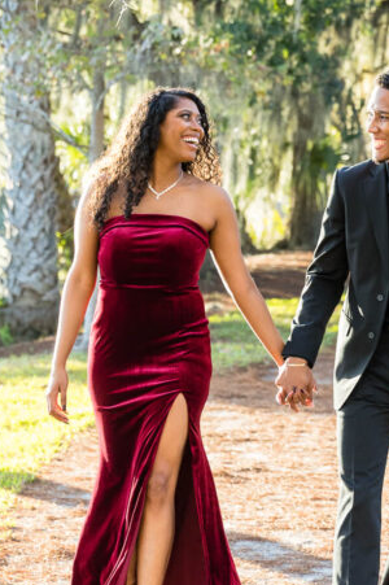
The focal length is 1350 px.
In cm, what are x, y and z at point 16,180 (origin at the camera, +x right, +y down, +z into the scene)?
(-194, -122, 1487)

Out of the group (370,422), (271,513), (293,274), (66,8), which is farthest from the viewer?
(293,274)

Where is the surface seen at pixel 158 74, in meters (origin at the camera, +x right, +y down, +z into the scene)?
(-0.34, -2.04, 12.63)

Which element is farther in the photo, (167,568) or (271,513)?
(271,513)

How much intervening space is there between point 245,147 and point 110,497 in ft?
37.8

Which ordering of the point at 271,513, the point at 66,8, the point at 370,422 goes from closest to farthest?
the point at 370,422 < the point at 271,513 < the point at 66,8

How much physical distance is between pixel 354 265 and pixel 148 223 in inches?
26.3

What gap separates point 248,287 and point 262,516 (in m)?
2.24

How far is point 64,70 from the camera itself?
12072 mm

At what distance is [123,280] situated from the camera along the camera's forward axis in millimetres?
4328

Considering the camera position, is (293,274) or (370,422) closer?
(370,422)

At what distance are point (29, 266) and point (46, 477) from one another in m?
7.99

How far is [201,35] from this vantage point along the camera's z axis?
13.7 metres

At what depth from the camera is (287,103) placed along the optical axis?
16.0 metres

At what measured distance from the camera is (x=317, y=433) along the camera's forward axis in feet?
28.1

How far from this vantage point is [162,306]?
4318 millimetres

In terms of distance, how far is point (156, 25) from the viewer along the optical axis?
12.3 metres

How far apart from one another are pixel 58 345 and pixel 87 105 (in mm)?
10331

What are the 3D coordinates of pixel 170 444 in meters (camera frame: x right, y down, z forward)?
(-0.07, 0.47, 4.31)

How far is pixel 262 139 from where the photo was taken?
54.8 ft

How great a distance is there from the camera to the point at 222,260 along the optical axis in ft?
14.7

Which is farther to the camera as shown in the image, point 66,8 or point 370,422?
point 66,8

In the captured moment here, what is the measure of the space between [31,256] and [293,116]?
367 centimetres
